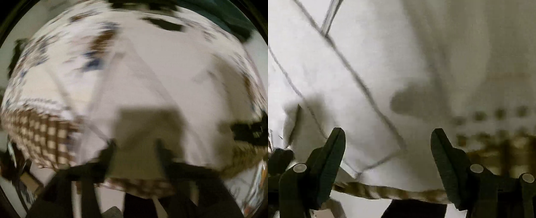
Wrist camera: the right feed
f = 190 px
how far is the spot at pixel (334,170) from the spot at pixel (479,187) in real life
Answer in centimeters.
It's about 7.1 cm.
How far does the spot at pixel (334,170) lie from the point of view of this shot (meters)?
Maybe 0.091 m.
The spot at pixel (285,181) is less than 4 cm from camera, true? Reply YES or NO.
NO
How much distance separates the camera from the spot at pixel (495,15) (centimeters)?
Somewhere near 9.4 cm.
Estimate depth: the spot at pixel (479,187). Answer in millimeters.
Looks like 66 mm.
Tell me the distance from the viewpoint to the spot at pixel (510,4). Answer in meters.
About 0.087 m from the camera.
